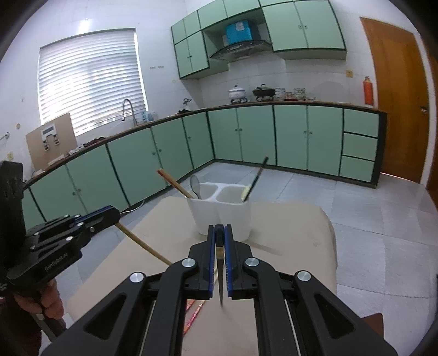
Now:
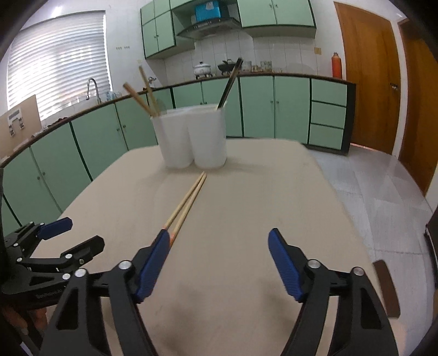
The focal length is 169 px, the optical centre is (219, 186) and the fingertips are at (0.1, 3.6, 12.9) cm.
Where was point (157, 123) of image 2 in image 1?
[191, 200]
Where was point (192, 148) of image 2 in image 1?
[221, 223]
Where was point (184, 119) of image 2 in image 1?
[214, 205]
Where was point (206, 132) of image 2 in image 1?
[233, 216]
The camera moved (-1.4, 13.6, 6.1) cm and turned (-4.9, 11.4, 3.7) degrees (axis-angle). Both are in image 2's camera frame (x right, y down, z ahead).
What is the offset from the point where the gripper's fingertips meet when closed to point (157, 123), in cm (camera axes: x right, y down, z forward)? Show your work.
Match in image 1: (191, 200)
Lens distortion: too large to triangulate
Estimated depth ~ 30.3 cm
Right of the camera ~ -12.3 cm
Down from the camera ~ -12.6 cm
Offset = (right, down, depth) - fingertips = (-12.3, -12.6, 30.3) - (0.1, 3.6, 12.9) = (-12.4, -16.2, 17.4) cm
Between the fingers? no
